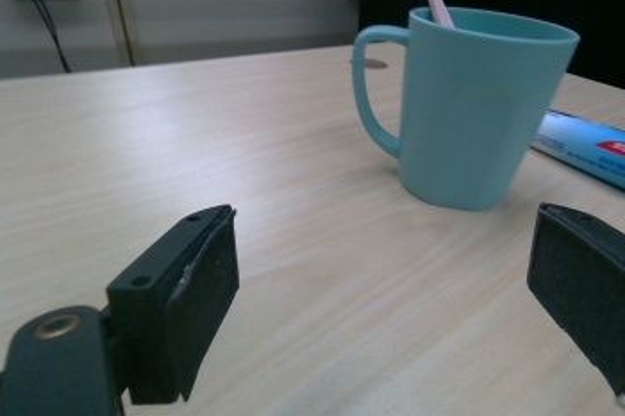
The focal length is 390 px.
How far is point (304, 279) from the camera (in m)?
0.18
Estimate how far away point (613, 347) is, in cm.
7.2
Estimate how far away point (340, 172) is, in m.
0.26
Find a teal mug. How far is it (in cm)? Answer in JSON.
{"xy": [486, 65], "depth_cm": 17.9}
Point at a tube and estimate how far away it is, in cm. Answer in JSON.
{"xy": [615, 154], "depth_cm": 26.4}
